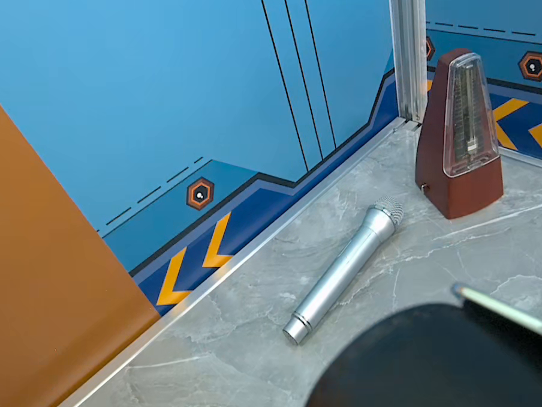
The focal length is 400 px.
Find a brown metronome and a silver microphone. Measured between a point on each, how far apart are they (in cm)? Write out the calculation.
Brown metronome: pixel (458, 162), depth ≈ 54.5 cm
Silver microphone: pixel (383, 214), depth ≈ 55.8 cm
Gap in the image plane ≈ 12.0 cm
Depth gap = 55.8 - 54.5 = 1.3 cm
Distance = √(gap in the image plane² + depth gap²) = √(12.0² + 1.3²) = 12.1 cm
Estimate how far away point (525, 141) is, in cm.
69.6
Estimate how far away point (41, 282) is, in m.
0.470
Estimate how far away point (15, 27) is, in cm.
37.6
